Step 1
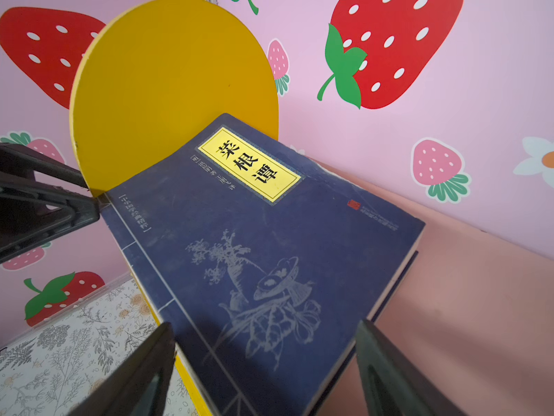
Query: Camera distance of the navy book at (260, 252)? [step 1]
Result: That's 12.6 centimeters.
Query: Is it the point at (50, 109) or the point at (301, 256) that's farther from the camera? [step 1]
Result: The point at (50, 109) is deeper.
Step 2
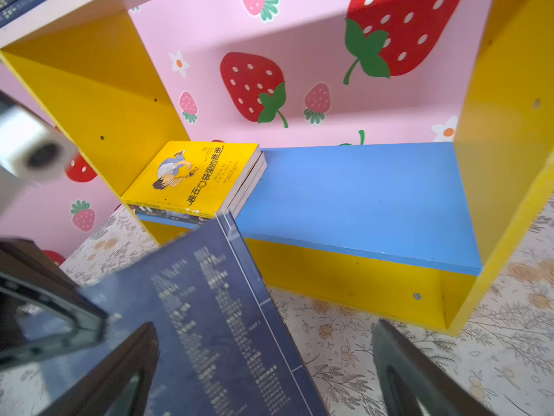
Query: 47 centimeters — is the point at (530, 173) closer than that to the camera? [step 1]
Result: Yes
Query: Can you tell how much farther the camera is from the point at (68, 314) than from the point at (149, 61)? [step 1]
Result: Depth difference is 37.9 centimeters.
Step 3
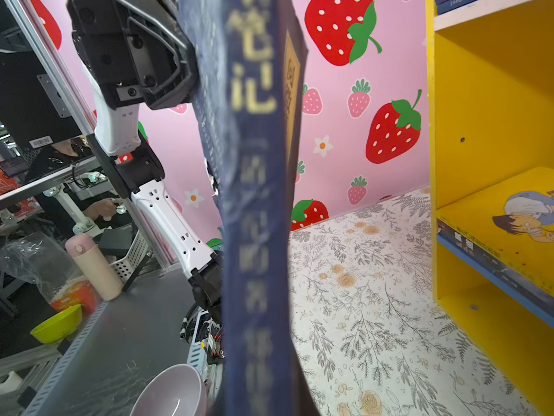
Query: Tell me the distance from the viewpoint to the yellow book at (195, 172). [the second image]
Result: Around 37.5 centimeters.
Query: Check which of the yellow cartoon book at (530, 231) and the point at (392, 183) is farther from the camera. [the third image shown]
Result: The point at (392, 183), by depth.
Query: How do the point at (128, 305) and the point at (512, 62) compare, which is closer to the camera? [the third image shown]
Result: The closer one is the point at (512, 62).
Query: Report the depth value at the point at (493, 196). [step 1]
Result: Maybe 33.0 centimeters.
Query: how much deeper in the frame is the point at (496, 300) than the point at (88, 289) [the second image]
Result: Around 20.0 centimeters deeper.
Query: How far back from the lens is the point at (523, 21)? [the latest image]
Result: Approximately 26.8 centimeters.
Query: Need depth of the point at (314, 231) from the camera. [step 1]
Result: The camera is 13.3 centimeters from the point at (314, 231).
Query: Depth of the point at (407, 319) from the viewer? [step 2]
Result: I'd estimate 32.6 centimeters.
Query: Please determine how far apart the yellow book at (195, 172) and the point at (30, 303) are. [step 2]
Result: It comes to 27.9 centimeters.
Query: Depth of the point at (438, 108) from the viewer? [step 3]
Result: It's roughly 29.3 centimeters from the lens.
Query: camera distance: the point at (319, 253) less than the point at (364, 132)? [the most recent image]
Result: Yes
